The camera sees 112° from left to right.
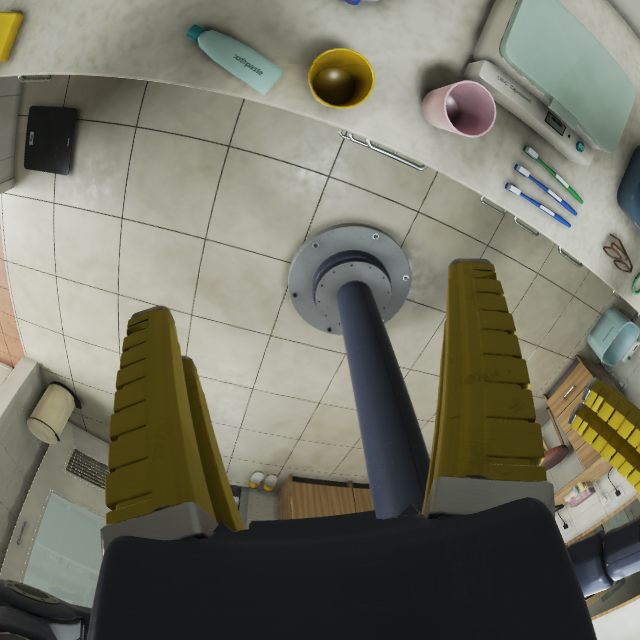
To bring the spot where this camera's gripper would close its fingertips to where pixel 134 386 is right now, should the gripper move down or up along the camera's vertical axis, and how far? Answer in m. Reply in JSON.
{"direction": "down", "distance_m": 0.021}

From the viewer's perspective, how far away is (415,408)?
78.15 inches

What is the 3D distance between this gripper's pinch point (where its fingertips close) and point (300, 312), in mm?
1319

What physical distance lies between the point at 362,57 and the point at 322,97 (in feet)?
0.355

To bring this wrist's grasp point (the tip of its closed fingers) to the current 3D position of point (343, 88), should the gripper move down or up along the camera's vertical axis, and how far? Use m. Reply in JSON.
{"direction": "up", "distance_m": 0.309}

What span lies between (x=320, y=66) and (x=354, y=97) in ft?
0.194

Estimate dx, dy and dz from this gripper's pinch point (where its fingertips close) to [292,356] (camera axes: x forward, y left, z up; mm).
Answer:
(1522, 138, -187)

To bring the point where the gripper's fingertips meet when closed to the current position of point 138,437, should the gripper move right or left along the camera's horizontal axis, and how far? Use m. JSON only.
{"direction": "left", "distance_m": 0.044}

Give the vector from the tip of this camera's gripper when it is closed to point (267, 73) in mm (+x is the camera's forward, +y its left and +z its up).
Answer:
(194, 65, 324)

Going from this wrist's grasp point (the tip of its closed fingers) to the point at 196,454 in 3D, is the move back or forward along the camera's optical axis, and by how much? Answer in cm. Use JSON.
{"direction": "back", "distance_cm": 6.7}

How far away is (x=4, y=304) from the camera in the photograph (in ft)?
4.414

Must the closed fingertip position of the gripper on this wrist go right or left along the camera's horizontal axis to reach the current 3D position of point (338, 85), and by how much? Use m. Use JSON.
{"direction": "right", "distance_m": 0.028}

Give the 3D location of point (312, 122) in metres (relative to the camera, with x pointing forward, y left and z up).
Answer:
(1.046, 0.027, 0.722)

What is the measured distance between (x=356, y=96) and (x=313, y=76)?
5.9 centimetres

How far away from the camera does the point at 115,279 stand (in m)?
1.346

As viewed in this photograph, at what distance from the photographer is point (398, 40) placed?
319 millimetres

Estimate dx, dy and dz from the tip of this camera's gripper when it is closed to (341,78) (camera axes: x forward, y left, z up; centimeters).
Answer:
(20.4, -3.2, 32.0)

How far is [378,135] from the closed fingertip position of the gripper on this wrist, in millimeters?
372

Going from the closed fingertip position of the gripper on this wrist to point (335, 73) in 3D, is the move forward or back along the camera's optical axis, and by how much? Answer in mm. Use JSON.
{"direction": "forward", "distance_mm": 199}

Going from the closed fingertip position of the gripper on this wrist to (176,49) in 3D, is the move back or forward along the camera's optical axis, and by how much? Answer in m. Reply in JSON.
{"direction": "forward", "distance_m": 0.159}
